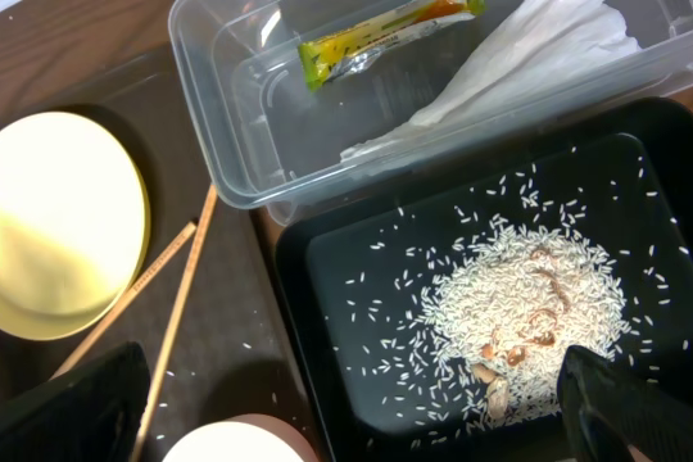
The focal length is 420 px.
Measured only along the gripper's pointing direction, how far away from the fingertips is the tray at (647, 136)?

around 20.6cm

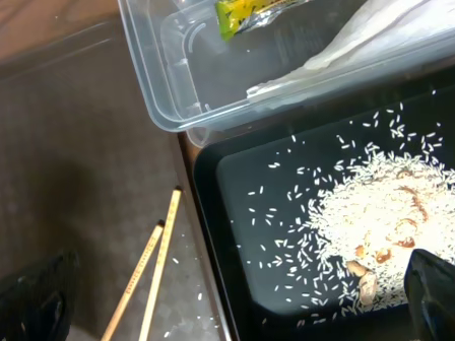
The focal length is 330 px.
Measured only along the gripper's pointing direction, how far away from the fingertips is the white napkin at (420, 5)?

around 23.1cm

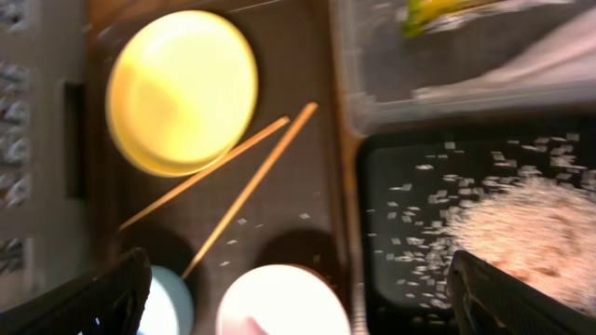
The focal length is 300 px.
Measured only along the gripper's pointing direction, how far away from the fingertips is the wooden chopstick at (311, 106)?

around 24.1cm

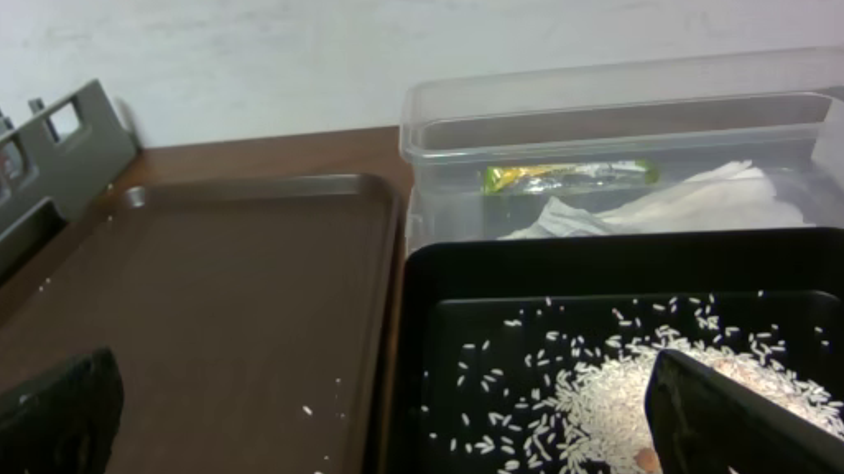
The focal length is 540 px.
Measured only along the gripper's pointing direction, how far away from the fingertips is the tray at (788, 277)?

around 20.5cm

